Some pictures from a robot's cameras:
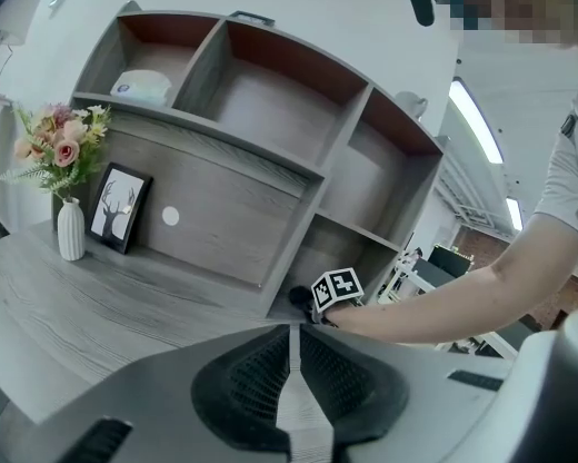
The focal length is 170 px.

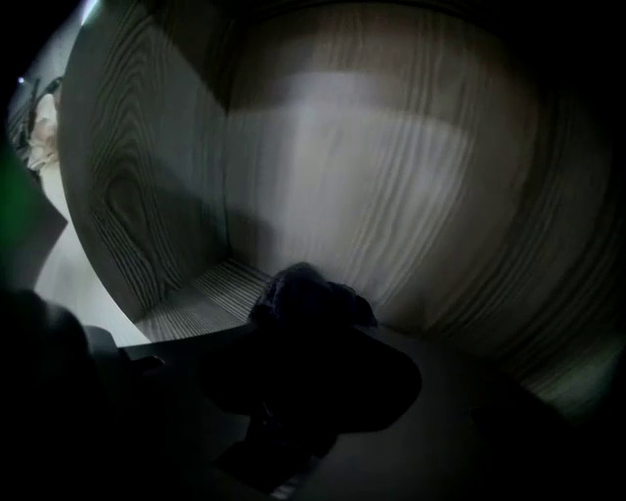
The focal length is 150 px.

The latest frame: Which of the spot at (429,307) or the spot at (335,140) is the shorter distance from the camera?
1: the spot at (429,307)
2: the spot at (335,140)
2
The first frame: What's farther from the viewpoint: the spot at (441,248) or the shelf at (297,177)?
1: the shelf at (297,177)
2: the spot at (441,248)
2
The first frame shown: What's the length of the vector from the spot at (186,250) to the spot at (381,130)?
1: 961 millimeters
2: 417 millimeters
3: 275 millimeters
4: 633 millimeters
4
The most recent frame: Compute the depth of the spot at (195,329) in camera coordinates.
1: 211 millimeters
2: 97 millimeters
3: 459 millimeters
2
